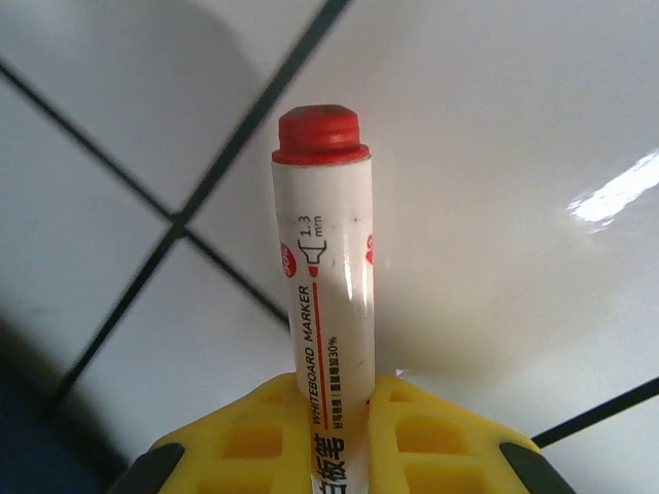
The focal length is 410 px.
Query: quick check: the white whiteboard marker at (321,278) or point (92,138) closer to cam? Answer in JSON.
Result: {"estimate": "white whiteboard marker at (321,278)"}
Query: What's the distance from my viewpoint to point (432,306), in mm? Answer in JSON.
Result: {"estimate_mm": 91}
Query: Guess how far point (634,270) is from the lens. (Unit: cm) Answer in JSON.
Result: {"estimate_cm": 7.7}
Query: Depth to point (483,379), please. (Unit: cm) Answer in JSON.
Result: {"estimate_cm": 9.5}
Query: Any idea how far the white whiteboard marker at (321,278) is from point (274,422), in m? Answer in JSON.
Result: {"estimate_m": 0.027}
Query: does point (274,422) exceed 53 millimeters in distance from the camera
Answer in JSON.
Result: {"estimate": true}
